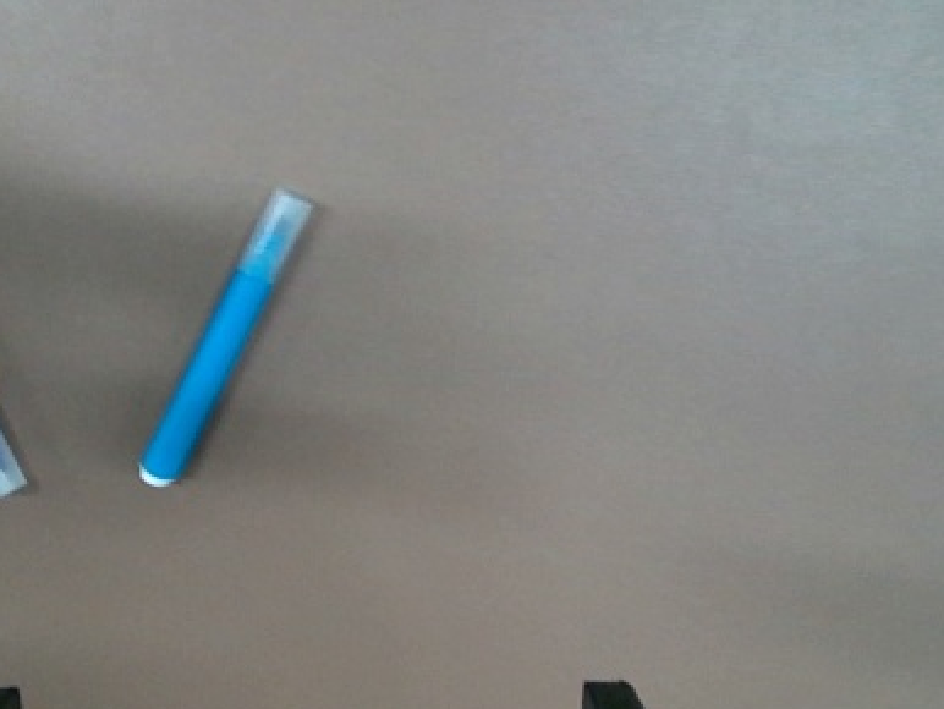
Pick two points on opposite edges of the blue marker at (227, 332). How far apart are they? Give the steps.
True size ≈ 13.2 cm
Endpoints: (152, 485), (295, 195)
Apparent size = √((295 − 152)² + (485 − 195)²) = 323 px
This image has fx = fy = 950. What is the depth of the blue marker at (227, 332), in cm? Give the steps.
Depth = focal length × true size ÷ apparent size = 950 × 13.2 ÷ 323 = 38.8 cm
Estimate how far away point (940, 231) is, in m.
0.34
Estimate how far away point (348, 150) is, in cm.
36.1
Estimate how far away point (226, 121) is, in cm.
36.5
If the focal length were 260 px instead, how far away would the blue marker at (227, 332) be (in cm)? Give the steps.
Depth = focal length × true size ÷ apparent size = 260 × 13.2 ÷ 323 = 10.6 cm
